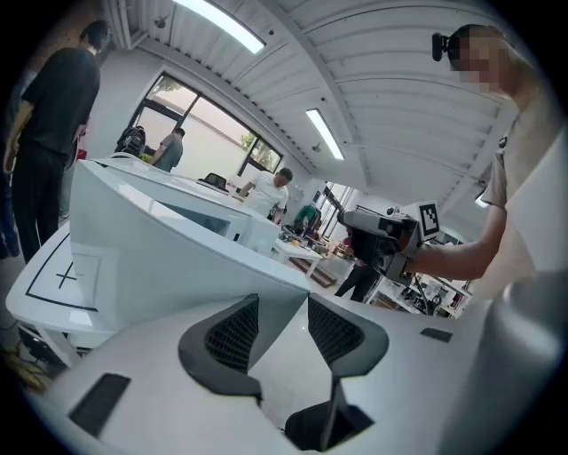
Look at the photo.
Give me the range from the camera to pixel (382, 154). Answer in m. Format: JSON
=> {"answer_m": 1.98}
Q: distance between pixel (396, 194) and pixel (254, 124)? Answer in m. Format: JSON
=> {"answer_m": 3.80}
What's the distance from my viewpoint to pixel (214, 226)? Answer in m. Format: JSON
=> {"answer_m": 0.38}
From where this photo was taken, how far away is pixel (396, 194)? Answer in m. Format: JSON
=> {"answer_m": 2.70}
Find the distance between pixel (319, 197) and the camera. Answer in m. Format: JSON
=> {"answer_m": 4.75}
